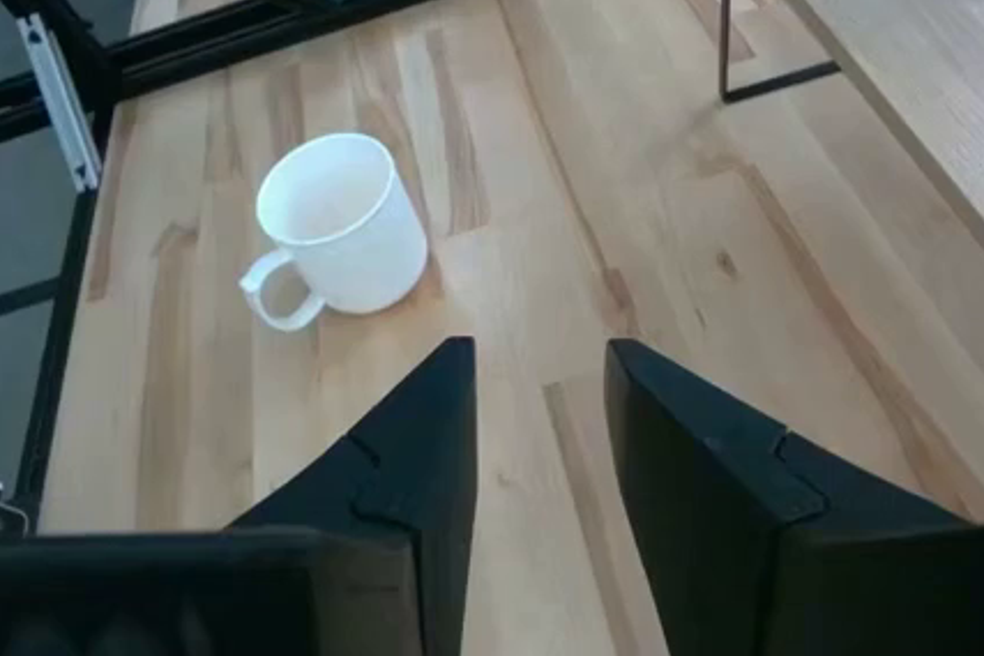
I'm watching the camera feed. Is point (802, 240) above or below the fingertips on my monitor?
Above
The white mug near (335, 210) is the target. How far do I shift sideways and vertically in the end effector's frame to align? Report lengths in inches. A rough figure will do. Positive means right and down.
(-4, 3)
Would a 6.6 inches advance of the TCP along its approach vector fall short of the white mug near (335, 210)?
Yes
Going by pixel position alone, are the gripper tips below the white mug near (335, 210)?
Yes
